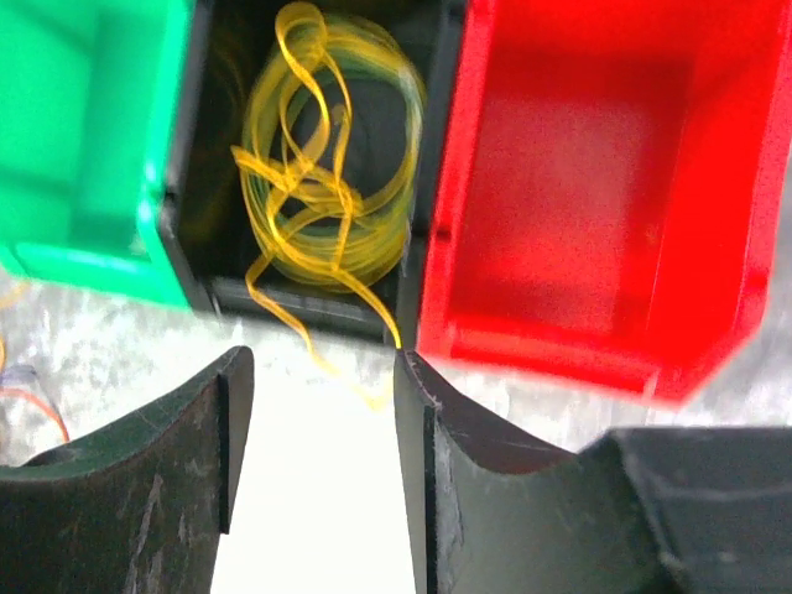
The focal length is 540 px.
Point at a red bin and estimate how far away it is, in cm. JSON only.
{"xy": [628, 98], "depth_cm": 26.9}
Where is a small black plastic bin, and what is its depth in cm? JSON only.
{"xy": [204, 225], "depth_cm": 26.2}
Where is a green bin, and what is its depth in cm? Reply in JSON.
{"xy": [73, 62], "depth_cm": 31.9}
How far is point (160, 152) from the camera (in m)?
0.240
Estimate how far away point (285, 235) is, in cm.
29.2
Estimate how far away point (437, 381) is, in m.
0.113
